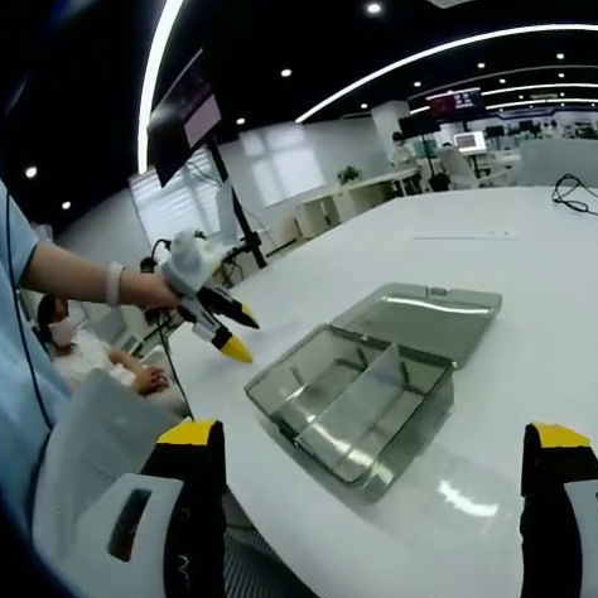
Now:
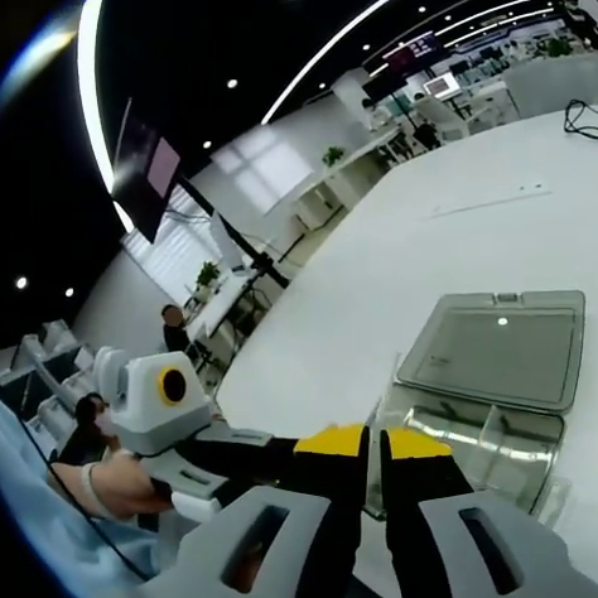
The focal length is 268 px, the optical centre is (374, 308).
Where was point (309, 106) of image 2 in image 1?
[345, 121]
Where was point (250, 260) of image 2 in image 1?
[242, 235]
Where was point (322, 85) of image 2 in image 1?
[364, 105]
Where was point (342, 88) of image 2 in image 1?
[380, 115]
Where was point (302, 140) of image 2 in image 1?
[326, 151]
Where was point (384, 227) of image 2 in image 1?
[366, 239]
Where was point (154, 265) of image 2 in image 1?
[150, 215]
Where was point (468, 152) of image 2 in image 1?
[463, 199]
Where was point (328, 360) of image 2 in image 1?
[279, 320]
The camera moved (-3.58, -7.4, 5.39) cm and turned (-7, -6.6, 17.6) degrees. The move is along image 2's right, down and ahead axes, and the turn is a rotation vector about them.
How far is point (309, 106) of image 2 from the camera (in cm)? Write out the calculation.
Match in image 1: (345, 121)
Lens distortion: too large to triangulate
Depth ≈ 467.5 cm
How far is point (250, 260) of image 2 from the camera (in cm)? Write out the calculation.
Match in image 1: (242, 235)
Lens distortion: too large to triangulate
Depth ≈ 98.2 cm
